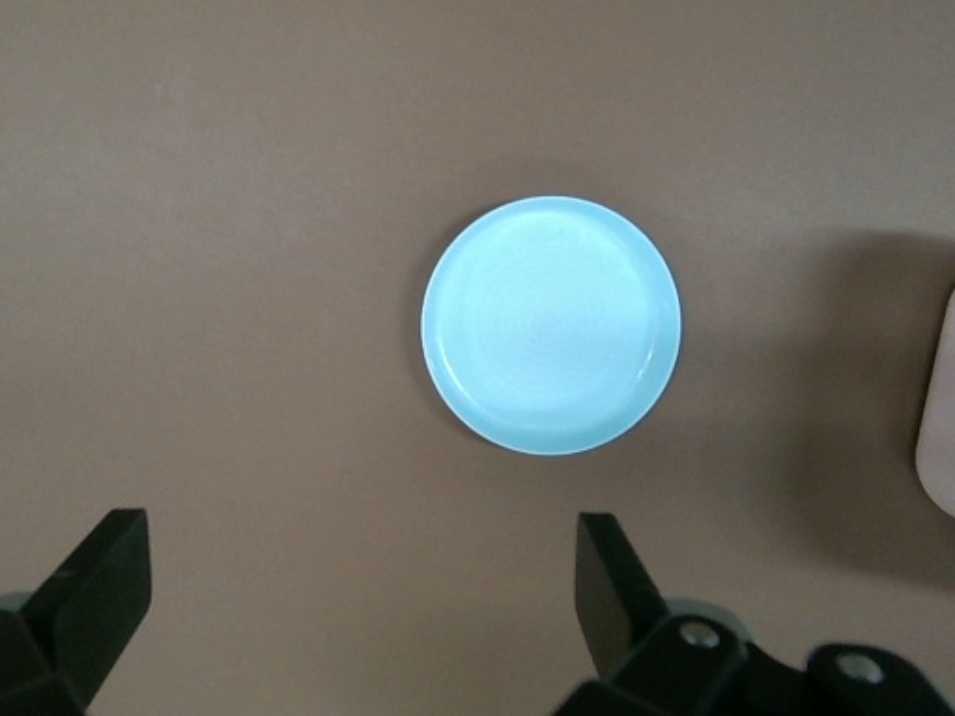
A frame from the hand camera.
Question: Must the end effector translate rightward to align with the pale blue plate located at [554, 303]? Write 1 for yes and 0 for no.
Answer: 1

Question: how far is the pale blue plate in front of gripper along the direction its pointing
(Unit: inches) Leave out the unit.
Answer: 14.6

Question: camera image wise should i go up or down to be aiming at the pale blue plate
Answer: up

